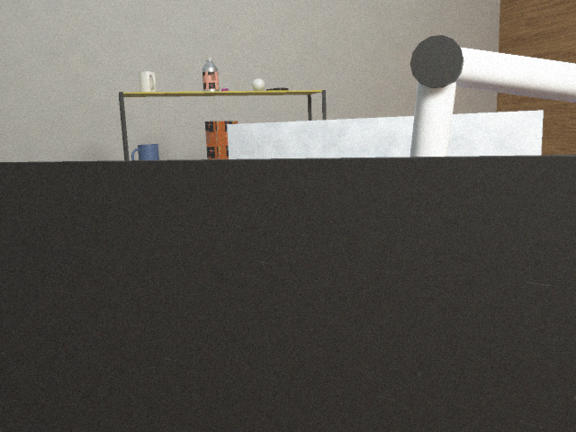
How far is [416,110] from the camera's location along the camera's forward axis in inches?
38.79

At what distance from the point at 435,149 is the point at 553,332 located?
1.740 ft

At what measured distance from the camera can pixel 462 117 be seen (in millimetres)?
1470

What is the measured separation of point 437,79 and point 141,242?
613 millimetres

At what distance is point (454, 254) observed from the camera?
52.8 centimetres

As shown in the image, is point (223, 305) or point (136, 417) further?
point (136, 417)

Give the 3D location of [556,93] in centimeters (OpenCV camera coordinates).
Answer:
(52.8, -24.1, 97.6)

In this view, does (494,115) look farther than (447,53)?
Yes

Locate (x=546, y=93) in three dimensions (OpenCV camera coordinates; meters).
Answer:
(0.509, -0.242, 0.977)

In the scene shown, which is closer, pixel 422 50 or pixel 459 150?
pixel 422 50

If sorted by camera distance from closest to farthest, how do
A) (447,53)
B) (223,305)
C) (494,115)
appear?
(223,305), (447,53), (494,115)

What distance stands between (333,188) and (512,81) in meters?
0.590

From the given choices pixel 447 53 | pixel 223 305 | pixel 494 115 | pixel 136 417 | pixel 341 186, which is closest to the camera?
pixel 341 186

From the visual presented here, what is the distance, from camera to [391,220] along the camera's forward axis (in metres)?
0.549

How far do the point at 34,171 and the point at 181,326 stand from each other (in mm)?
329

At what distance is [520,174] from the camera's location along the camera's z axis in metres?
0.490

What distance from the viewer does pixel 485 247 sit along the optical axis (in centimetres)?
51.4

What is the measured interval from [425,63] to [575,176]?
52.5cm

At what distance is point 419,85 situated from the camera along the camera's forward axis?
0.973m

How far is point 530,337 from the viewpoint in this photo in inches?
20.15

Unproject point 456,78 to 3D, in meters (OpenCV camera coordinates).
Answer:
(0.321, -0.261, 0.946)

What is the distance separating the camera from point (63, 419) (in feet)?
2.702

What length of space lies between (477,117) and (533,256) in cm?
105.6
